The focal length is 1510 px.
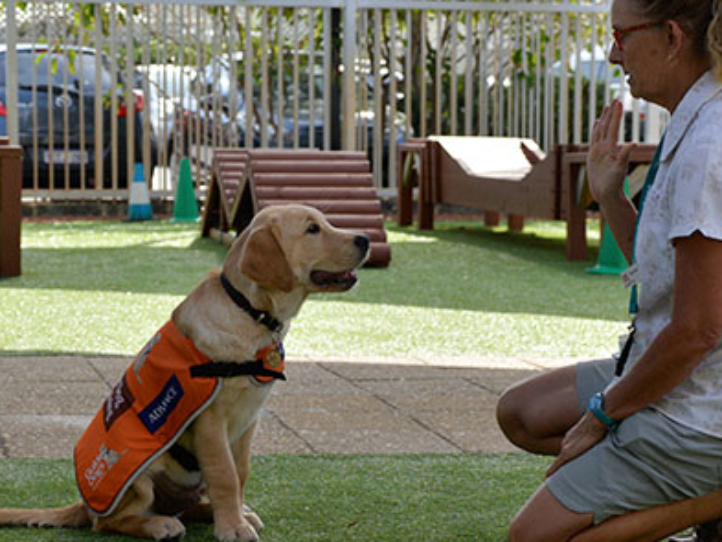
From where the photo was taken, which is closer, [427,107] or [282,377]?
[282,377]

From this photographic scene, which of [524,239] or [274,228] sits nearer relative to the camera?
[274,228]

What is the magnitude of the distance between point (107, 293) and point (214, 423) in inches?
233

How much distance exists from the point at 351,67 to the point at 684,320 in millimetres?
13993

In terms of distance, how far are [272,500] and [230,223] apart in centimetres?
821

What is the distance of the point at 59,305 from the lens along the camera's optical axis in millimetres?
9042

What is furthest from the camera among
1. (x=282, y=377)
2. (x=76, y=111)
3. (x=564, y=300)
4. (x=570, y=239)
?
(x=76, y=111)

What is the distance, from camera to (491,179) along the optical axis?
1327 cm

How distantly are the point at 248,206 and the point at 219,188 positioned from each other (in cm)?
123

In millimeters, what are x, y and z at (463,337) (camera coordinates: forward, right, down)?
(8074, 549, 353)

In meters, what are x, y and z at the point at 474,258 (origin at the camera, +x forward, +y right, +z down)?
(12.37, 0.93, -0.11)

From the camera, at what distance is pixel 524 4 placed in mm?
17631

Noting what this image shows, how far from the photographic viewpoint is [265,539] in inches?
158

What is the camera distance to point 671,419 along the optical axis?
3.58 meters

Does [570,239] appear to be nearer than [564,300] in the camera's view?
No

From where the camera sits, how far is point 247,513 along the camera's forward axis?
4.12m

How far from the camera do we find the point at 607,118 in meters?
3.86

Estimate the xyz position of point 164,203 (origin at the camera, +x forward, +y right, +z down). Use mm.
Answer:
(17089, -2210, -764)

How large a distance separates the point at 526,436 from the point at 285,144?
1368cm

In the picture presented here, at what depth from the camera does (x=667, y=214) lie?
140 inches

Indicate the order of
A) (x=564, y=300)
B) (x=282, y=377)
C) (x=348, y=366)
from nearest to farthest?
(x=282, y=377)
(x=348, y=366)
(x=564, y=300)

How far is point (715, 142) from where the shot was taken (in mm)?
3433

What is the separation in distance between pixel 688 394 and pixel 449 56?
15.2 m
